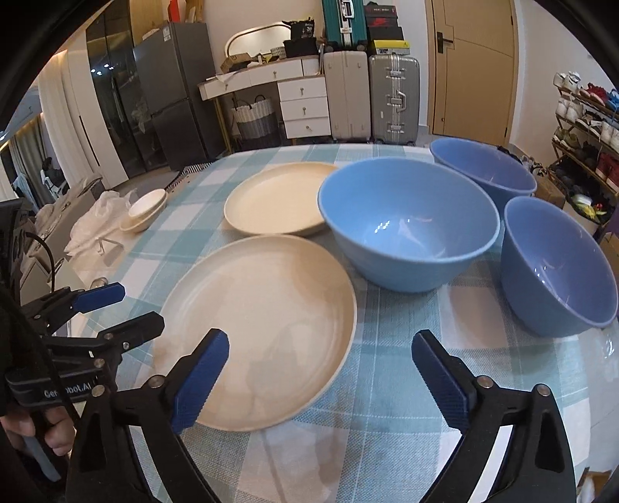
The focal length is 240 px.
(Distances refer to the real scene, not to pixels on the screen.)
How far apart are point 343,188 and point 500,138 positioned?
9.309 feet

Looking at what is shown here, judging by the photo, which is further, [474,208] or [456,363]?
[474,208]

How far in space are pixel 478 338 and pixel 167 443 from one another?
262 mm

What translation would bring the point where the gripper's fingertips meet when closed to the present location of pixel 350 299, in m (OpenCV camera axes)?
(0.026, -0.009, 0.083)

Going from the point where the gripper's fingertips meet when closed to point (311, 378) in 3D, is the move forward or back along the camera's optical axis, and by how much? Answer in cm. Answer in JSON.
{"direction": "forward", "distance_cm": 6.0}

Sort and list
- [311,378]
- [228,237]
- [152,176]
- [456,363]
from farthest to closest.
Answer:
[152,176] > [228,237] > [311,378] > [456,363]

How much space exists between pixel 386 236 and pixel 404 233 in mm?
26

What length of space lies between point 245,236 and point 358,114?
175.7 cm

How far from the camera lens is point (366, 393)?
18.6 centimetres

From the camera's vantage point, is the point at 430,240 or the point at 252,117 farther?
the point at 252,117

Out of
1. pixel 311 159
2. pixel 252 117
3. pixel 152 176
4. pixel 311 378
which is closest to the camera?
pixel 311 378

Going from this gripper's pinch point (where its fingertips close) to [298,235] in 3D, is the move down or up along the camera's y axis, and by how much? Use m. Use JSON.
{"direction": "up", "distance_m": 0.079}

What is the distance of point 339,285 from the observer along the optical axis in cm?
23.4

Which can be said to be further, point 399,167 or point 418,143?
point 418,143

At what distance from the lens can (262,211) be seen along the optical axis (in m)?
0.377

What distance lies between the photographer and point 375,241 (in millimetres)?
286

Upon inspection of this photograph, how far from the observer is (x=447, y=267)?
0.525 ft

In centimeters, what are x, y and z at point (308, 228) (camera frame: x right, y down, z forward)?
(-1.5, -5.1, 30.0)

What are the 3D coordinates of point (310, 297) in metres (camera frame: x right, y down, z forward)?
(-0.010, 0.030, 0.244)

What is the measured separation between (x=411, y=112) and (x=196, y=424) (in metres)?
2.063

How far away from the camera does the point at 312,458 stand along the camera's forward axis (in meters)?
0.151

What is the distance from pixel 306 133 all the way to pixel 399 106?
0.802m

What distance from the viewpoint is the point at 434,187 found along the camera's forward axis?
0.264 metres

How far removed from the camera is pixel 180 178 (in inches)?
73.86

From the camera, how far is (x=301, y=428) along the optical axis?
0.170 m

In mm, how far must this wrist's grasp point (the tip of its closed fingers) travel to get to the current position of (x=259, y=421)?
105

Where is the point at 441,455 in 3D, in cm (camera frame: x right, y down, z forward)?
(10.3, 15.9, 13.4)
